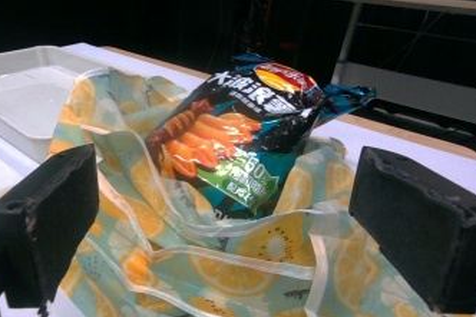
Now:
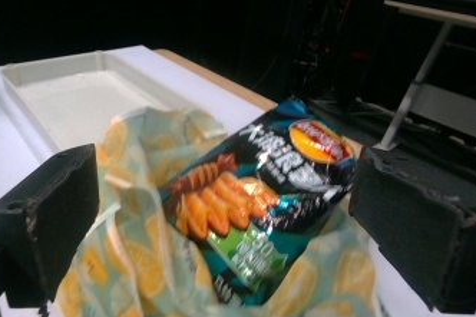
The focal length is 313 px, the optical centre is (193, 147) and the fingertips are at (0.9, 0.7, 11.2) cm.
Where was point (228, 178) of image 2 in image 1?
[206, 118]
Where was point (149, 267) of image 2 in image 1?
[143, 214]
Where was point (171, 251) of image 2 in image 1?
[165, 190]
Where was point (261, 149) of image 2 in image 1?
[233, 89]
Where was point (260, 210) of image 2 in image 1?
[244, 136]
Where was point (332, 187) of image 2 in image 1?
[306, 109]
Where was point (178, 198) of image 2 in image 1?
[158, 149]
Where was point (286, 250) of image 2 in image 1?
[276, 172]
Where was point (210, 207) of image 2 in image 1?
[193, 147]
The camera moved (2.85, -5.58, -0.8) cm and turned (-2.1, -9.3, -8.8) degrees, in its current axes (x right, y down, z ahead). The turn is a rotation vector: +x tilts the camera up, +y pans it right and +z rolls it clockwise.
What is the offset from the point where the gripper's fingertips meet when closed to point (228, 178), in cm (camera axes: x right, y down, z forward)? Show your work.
Same point in image 1: (206, 118)
Lens distortion: small
With the camera's turn undone = (206, 118) rotated by (2.1, 9.3, 8.8) degrees = (263, 112)
Shift in y = 112 - 178 = -66 px
Pixels from centre = 112 - 147 = -35 px
Depth = (focal length * move down - pixels from centre * move ahead) / shift = (313 * (-5.58) - (-35) * (-0.8)) / (-66) = (-1746.54 - 28) / (-66) = -1774.54 / (-66) = 26.9 cm
Right of the camera = (x - centre x) * depth / focal length = (228 - 193) * 26.9 / 313 = 3.0 cm
Down from the camera = (y - centre y) * depth / focal length = (178 - 147) * 26.9 / 313 = 2.7 cm
From the fingertips = (right, down, depth) - fingertips = (3.0, 2.7, 26.9) - (0.9, 0.7, 11.2) = (2.1, 2.0, 15.7) cm
Between the fingers? no
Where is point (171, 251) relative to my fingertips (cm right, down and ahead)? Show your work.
Same point in image 1: (165, 190)
Lens distortion: small
With the camera's turn undone = (165, 190) rotated by (2.1, 9.3, 8.8) degrees = (210, 177)
Shift in y = 177 - 251 = -74 px
Pixels from centre = 177 - 147 = 30 px
Depth = (focal length * move down - pixels from centre * move ahead) / shift = (313 * (-5.58) - 30 * (-0.8)) / (-74) = (-1746.54 - (-24)) / (-74) = -1722.54 / (-74) = 23.3 cm
Right of the camera = (x - centre x) * depth / focal length = (171 - 193) * 23.3 / 313 = -1.6 cm
Down from the camera = (y - centre y) * depth / focal length = (251 - 147) * 23.3 / 313 = 7.7 cm
From the fingertips = (right, down, depth) - fingertips = (-1.6, 7.7, 23.3) - (0.9, 0.7, 11.2) = (-2.5, 7.0, 12.1) cm
Between the fingers? no
